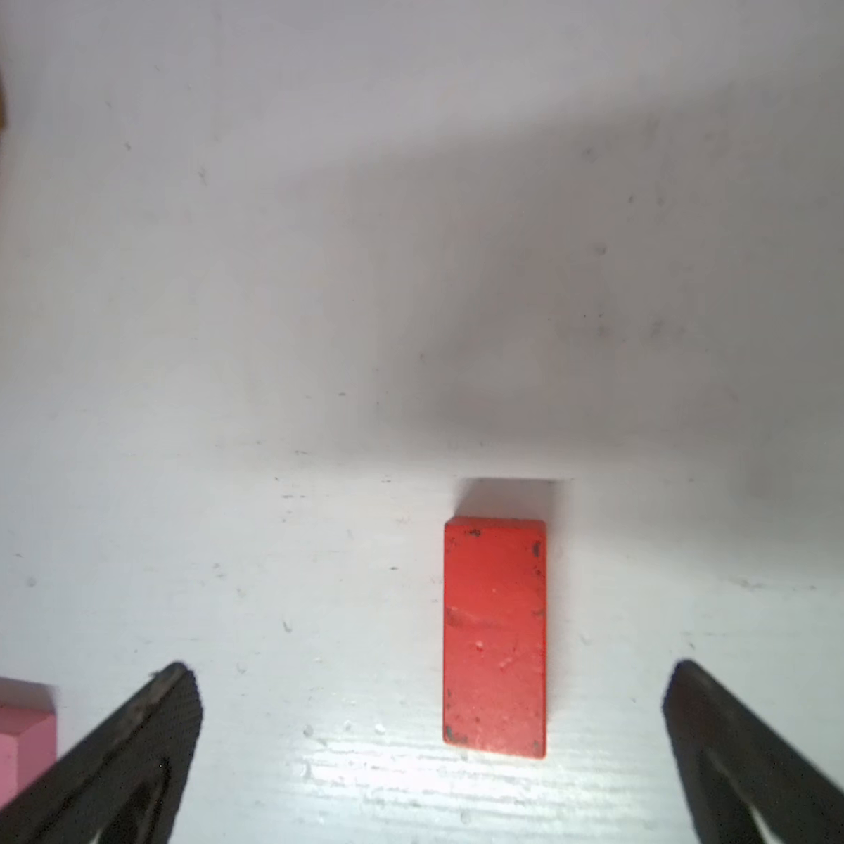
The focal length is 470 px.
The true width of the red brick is 0.029 meters.
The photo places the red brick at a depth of 0.135 meters.
